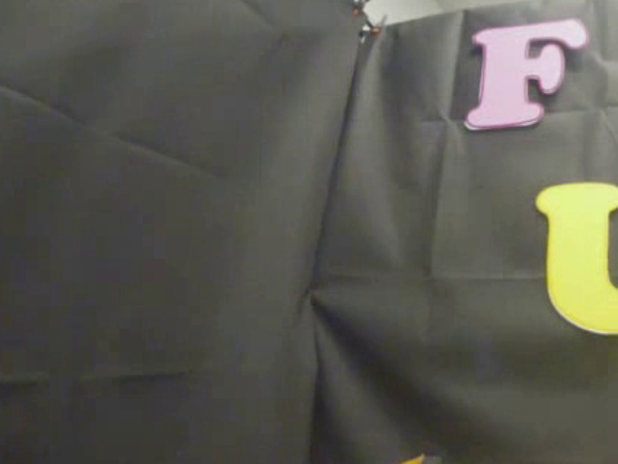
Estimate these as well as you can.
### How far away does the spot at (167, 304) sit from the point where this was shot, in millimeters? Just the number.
775

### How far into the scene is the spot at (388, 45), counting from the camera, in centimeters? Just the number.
127.9

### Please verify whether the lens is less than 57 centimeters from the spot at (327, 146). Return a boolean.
false

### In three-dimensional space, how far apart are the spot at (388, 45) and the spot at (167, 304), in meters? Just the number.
1.005

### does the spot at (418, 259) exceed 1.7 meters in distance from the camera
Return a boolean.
false

